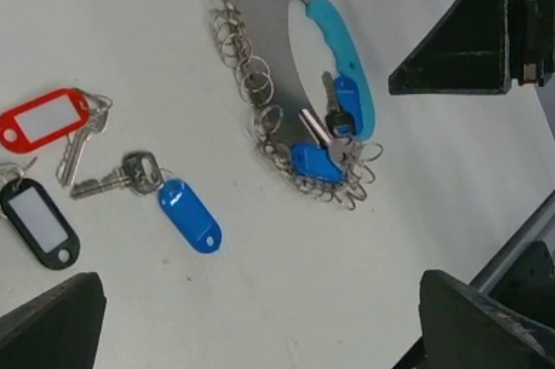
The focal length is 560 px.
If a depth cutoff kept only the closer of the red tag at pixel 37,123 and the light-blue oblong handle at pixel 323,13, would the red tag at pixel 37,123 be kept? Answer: Yes.
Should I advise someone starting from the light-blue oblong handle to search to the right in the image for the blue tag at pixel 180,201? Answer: No.
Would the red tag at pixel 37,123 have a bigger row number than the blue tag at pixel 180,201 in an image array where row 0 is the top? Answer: No.
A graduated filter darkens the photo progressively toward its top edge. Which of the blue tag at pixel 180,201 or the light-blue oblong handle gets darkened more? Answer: The light-blue oblong handle.
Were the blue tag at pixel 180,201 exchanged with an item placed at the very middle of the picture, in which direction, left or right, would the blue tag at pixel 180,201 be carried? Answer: Right.
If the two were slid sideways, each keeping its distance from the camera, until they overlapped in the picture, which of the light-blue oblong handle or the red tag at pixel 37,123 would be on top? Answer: The red tag.
